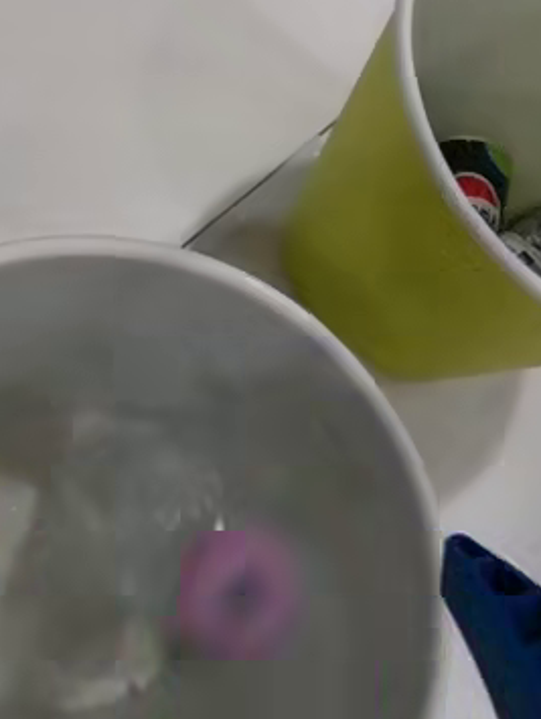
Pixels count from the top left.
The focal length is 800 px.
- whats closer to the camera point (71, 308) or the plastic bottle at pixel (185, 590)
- point (71, 308)
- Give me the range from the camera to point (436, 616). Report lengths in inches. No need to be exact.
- 10 in
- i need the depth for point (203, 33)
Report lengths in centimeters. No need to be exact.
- 49 cm
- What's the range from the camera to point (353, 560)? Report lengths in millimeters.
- 292 mm
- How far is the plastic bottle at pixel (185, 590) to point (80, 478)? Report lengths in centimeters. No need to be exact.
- 7 cm
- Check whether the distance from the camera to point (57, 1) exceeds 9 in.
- yep
